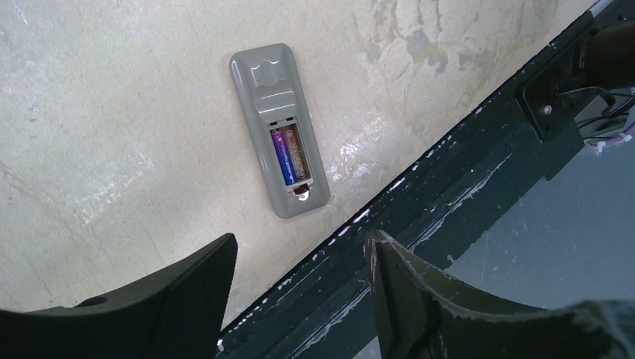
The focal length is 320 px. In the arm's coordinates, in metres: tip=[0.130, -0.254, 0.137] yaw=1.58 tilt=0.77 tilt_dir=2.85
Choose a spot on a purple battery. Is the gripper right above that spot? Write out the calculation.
Purple battery: pixel (281, 146)
Spot straight below the gripper: (271, 196)
Error right in the picture ≈ 0.007 m
Error up in the picture ≈ 0.040 m
Picture right, in the arm's axes = (cos(yaw), sin(yaw)) = (cos(1.58), sin(1.58)) = (-0.009, 1.000)
Picture up, in the arm's axes = (-sin(yaw), cos(yaw)) = (-1.000, -0.009)
Move = error right × picture right + error up × picture up = 0.007 × (-0.009, 1.000) + 0.040 × (-1.000, -0.009) = (-0.040, 0.007) m
New position = tip + move = (0.130, -0.254) + (-0.040, 0.007) = (0.090, -0.247) m
Length of the move = √((-0.040)² + 0.007²) = 0.041 m
Lined up (within 0.02 m)? 0.041 ≥ 0.02, so no
